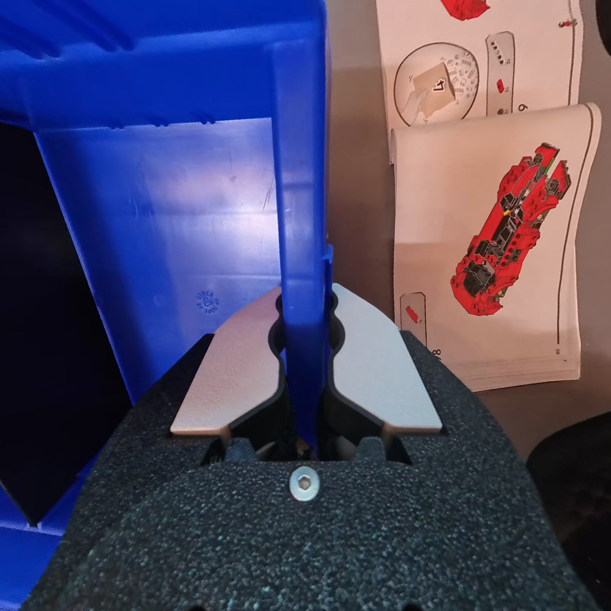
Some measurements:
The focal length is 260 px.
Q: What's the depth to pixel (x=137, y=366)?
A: 18.7 cm
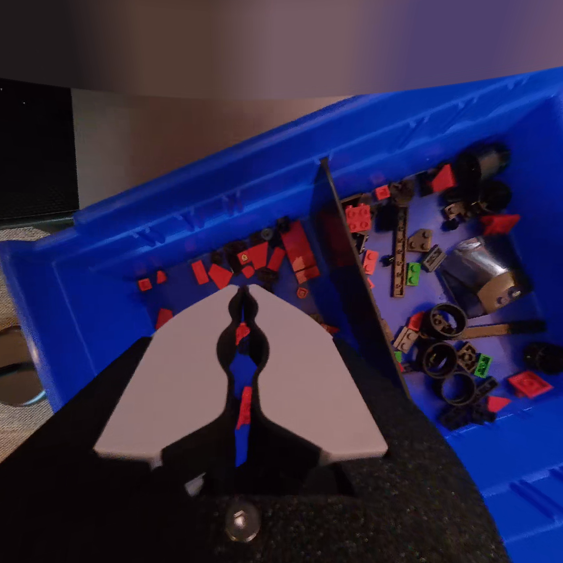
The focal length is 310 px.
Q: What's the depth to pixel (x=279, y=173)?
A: 14.9 cm
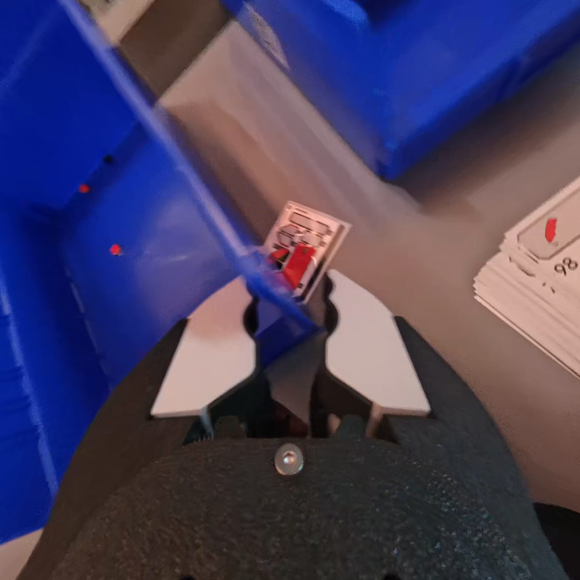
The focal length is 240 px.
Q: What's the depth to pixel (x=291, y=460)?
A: 5.2 cm
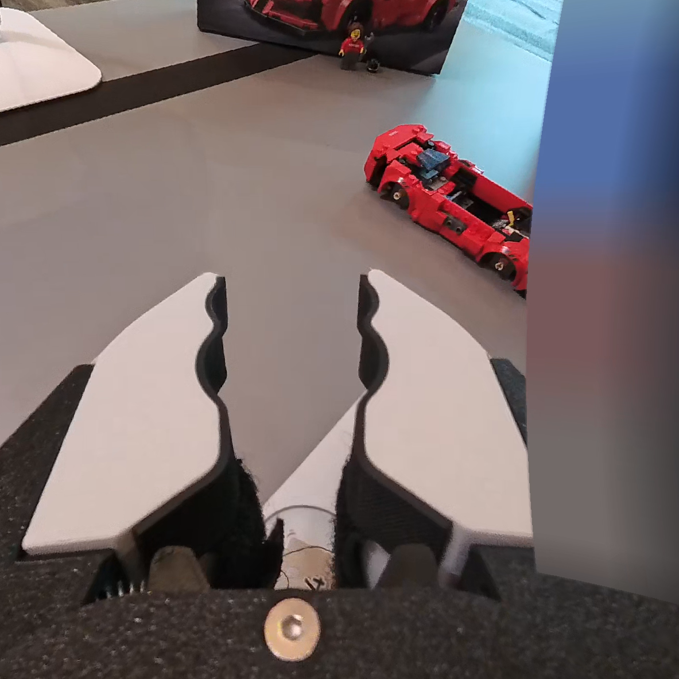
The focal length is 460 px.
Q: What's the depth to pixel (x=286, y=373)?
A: 24.5 cm
